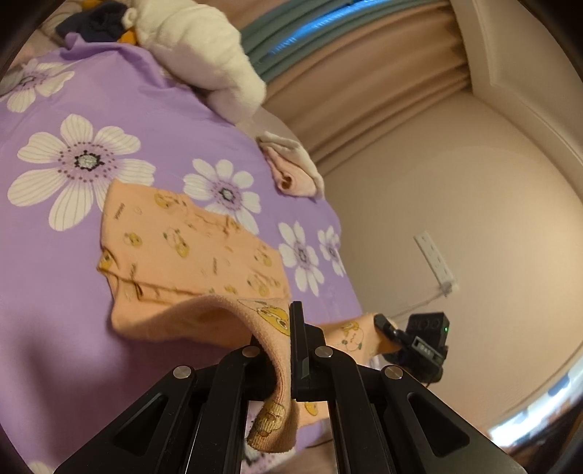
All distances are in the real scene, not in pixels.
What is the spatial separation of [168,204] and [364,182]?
1.484 m

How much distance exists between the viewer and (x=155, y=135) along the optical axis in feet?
1.202

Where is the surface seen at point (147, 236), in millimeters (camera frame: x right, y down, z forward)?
(-190, -19, 256)

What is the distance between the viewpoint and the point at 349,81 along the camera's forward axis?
114.4cm

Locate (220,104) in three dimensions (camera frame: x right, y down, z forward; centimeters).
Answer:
(-18.5, -38.6, 48.4)

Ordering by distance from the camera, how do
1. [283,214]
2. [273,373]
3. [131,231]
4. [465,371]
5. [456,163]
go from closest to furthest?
[273,373] → [131,231] → [283,214] → [465,371] → [456,163]

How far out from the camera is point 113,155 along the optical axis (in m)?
0.258

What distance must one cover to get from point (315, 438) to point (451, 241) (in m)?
1.254

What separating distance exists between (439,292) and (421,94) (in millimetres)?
1484

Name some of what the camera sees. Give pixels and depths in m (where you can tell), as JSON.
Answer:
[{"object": "small orange garment", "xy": [190, 248], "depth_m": 0.314}, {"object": "wall socket", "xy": [435, 263], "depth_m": 1.105}, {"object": "purple flowered bedsheet", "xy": [54, 310]}]

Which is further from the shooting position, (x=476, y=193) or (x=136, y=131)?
(x=476, y=193)

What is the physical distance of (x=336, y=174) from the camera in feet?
5.601

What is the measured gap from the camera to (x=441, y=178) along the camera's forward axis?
3.923 feet

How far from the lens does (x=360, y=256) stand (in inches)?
54.92

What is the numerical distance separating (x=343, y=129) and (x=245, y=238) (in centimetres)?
143.8

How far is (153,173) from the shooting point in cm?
32.7

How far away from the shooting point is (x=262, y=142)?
0.779 meters

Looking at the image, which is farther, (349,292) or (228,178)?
(349,292)
